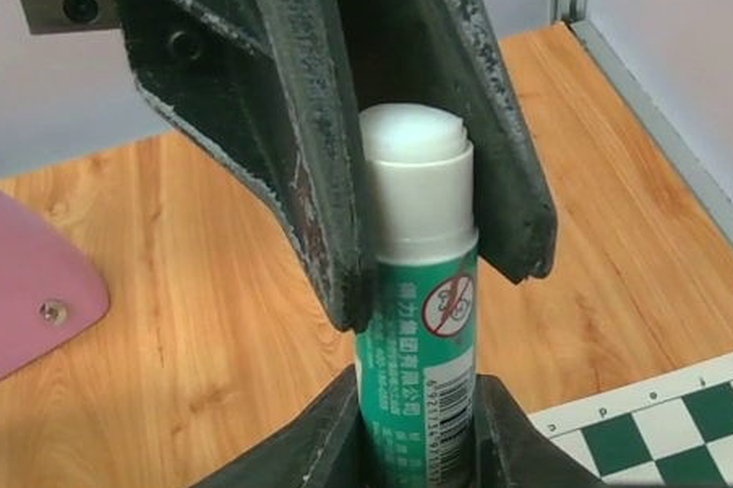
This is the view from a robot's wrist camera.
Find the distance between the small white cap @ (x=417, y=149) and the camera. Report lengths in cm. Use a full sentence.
The camera sees the small white cap @ (x=417, y=149) at a depth of 8.6 centimetres.

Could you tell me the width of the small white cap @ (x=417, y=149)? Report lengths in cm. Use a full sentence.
The breadth of the small white cap @ (x=417, y=149) is about 1.3 centimetres.

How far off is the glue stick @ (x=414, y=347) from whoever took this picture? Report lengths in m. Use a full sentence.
The distance from the camera to the glue stick @ (x=414, y=347) is 0.102 metres.

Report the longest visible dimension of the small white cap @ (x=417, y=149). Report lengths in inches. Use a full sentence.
Measured along its longest side, the small white cap @ (x=417, y=149) is about 0.8 inches.

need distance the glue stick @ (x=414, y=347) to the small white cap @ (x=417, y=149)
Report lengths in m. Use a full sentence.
Taking depth into account, the glue stick @ (x=414, y=347) and the small white cap @ (x=417, y=149) are 0.030 metres apart.

